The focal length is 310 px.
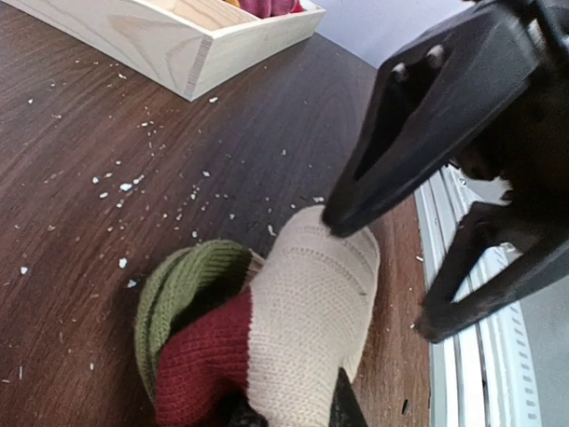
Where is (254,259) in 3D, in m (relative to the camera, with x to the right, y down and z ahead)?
(-0.012, 0.018, 0.121)

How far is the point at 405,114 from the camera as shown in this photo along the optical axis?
0.361 ft

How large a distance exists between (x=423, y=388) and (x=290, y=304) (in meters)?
0.116

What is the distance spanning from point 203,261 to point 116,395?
0.057 meters

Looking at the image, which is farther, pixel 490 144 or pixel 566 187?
pixel 490 144

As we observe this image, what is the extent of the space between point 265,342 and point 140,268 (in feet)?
0.233

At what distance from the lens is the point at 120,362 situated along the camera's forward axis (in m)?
0.091

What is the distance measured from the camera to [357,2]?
46.1 cm

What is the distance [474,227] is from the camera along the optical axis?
0.121 m

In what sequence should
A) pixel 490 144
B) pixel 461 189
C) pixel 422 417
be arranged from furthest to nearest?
pixel 461 189 → pixel 422 417 → pixel 490 144

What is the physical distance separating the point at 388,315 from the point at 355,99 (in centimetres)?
25.6

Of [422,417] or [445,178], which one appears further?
[445,178]

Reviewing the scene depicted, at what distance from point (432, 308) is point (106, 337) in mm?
116

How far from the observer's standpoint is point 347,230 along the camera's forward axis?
8.5 cm

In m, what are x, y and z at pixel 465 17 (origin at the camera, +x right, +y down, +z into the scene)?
(0.056, -0.062, 0.073)

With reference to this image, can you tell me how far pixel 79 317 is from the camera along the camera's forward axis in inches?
3.65

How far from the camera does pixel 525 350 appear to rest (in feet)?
0.644

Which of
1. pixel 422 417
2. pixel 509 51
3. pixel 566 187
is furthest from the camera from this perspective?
pixel 422 417

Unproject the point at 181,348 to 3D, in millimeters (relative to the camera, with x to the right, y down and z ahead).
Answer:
(-26, 33, 70)

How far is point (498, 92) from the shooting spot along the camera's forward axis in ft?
0.213

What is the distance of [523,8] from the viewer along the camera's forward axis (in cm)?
6.1

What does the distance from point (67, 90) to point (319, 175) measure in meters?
0.174

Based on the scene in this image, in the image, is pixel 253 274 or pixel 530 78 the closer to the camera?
pixel 530 78
